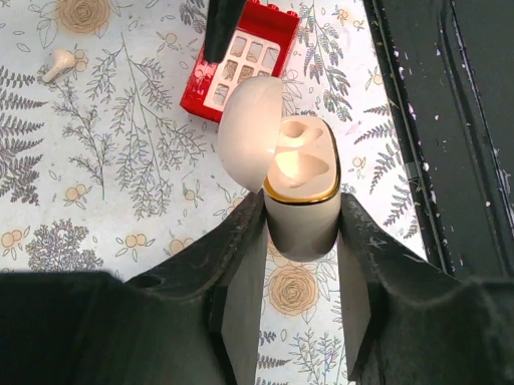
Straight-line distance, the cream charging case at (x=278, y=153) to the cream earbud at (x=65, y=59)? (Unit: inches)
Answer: 11.6 in
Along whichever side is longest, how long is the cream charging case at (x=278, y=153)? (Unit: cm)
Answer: 5.5 cm
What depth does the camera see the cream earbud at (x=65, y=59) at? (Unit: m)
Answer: 0.344 m
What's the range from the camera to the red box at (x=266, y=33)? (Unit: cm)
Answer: 36.5 cm
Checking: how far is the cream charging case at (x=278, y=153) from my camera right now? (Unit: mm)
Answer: 128 mm
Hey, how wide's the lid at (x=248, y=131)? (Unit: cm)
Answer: 1.7 cm
